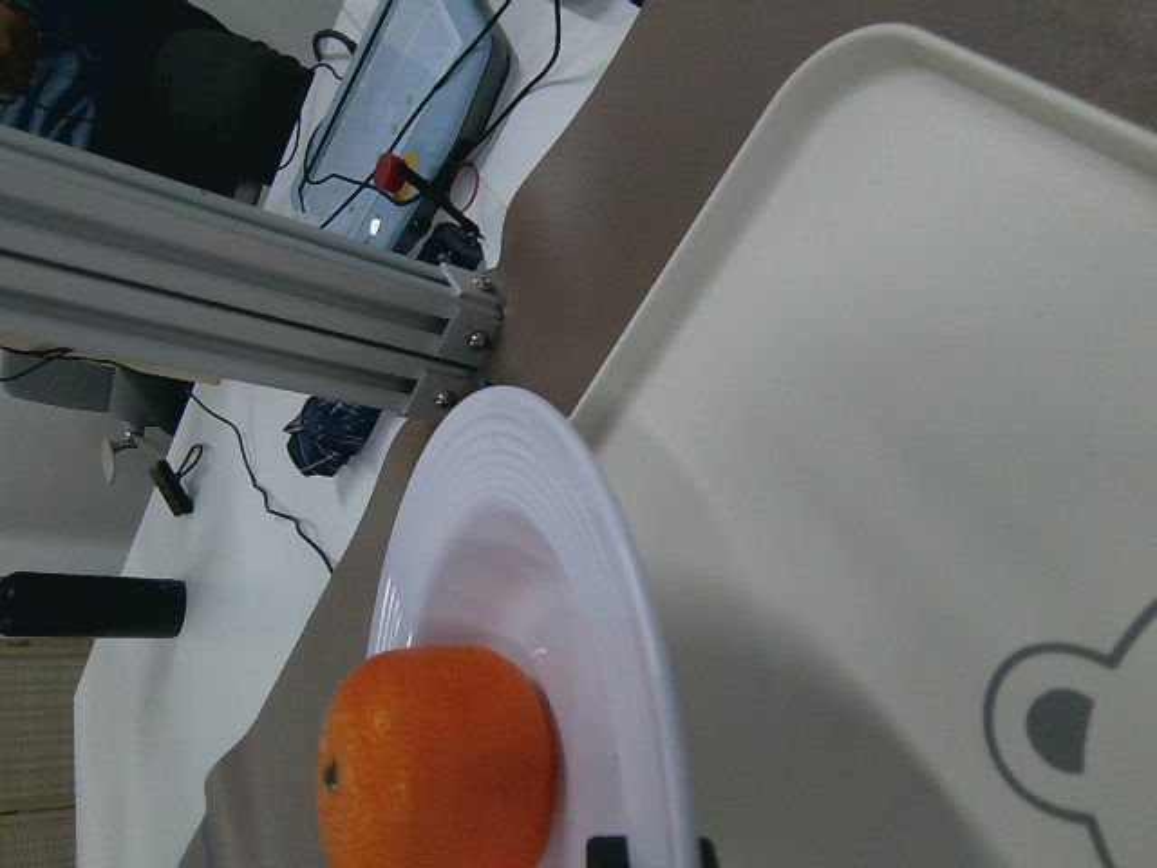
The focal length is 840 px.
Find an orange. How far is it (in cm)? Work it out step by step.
Position in the image: (436, 758)
Opposite edges: (319, 756), (555, 756)
Span in pixels = 555 - 319 = 236 px
Real span ≈ 5.7 cm
Distance = focal length * real span / span in pixels = 840 * 5.7 / 236 = 20.3 cm
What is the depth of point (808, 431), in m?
0.240
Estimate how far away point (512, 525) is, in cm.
21.9
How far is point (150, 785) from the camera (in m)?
1.021
